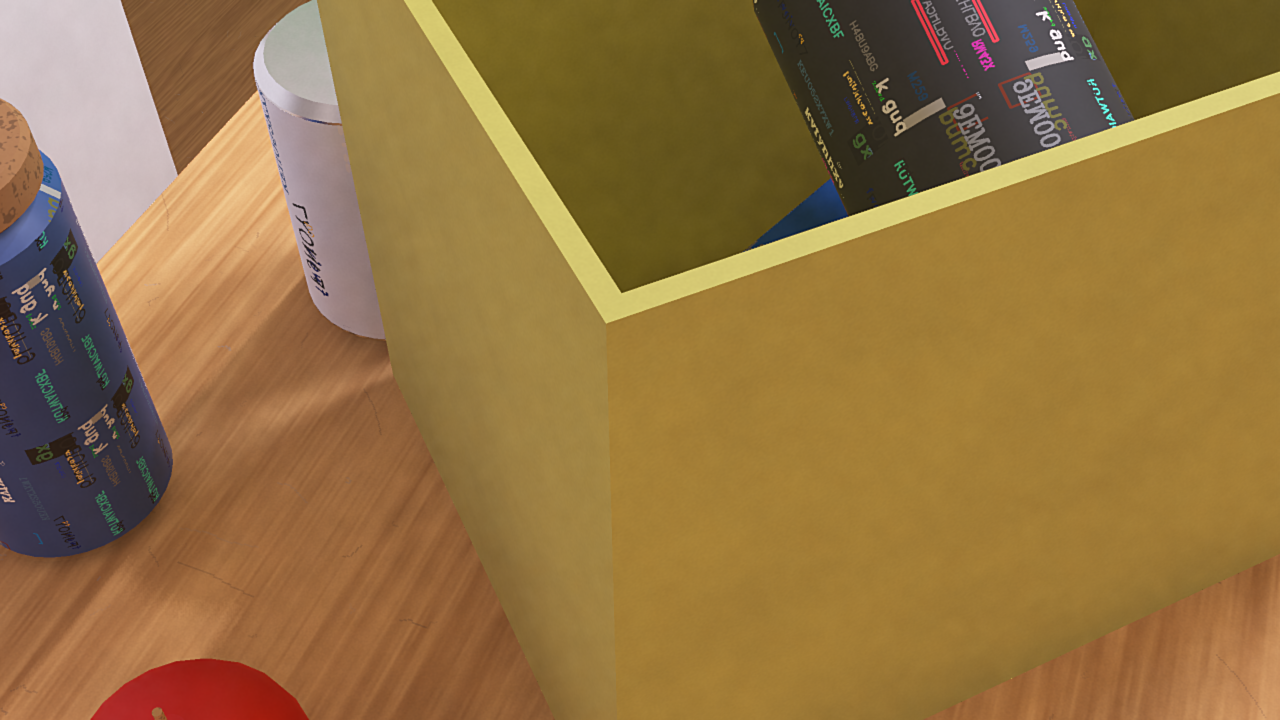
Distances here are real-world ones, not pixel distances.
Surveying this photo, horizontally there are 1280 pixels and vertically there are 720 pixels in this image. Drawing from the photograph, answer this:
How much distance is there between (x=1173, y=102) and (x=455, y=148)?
0.333 meters

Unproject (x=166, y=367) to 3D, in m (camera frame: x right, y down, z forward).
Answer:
(-0.175, 0.003, 0.511)

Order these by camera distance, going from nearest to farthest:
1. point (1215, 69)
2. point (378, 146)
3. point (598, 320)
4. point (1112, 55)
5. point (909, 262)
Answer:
point (598, 320) < point (909, 262) < point (378, 146) < point (1215, 69) < point (1112, 55)

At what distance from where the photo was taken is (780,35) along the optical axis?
1.180 ft

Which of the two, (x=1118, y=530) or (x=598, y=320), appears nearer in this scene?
(x=598, y=320)

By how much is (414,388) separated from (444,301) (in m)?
0.115

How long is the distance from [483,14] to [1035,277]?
0.674 feet

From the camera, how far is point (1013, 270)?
266 millimetres

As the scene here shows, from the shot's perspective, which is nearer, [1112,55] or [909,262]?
[909,262]

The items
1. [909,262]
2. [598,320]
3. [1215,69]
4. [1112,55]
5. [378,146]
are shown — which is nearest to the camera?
[598,320]

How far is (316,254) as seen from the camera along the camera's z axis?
49.2 centimetres

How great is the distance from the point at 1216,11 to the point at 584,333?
340 mm

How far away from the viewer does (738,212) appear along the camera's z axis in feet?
1.714

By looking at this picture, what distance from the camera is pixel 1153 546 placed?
40.1 cm

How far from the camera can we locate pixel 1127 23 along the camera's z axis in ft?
1.714

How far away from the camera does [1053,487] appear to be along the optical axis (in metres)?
0.343

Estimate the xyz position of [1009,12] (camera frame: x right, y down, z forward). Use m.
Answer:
(0.088, -0.083, 0.329)

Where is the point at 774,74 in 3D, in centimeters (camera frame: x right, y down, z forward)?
(4.7, -9.9, 48.0)

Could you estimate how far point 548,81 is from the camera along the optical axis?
0.439 metres

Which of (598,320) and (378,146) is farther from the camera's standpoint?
(378,146)

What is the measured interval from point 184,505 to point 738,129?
23.2 cm

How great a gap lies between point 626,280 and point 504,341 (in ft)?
0.725

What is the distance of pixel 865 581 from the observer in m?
0.333
